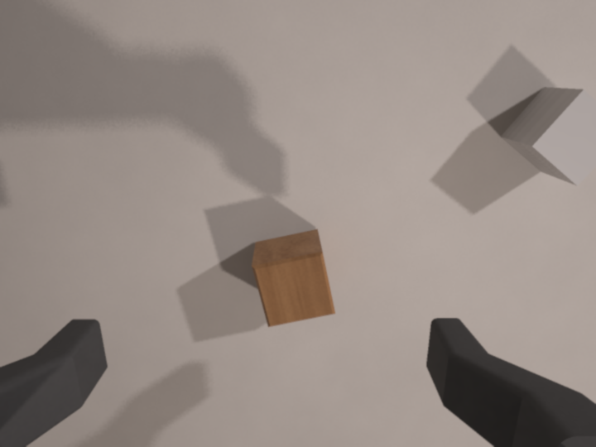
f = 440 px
Query: What's the depth to the cube at [292, 278] (cm)? Round it.
Result: 16
Query: Kindly provide the distance between the cube at [292, 278] and the spot at pixel [367, 285]. [cm] Round it.
Result: 4
Query: What's the camera depth reading for the spot at pixel [71, 206] (cm)? Round it.
Result: 17
Query: is the camera less than 10 cm away from the spot at pixel [32, 151]
Return a boolean.
Result: false
Query: When you look at this photo, can you tell me which of the two, the spot at pixel [166, 77] or the spot at pixel [94, 285], is positioned farther away from the camera that took it?
Result: spot at pixel [94, 285]
Query: So which is further, the spot at pixel [323, 128] or the spot at pixel [232, 329]?
Result: spot at pixel [232, 329]
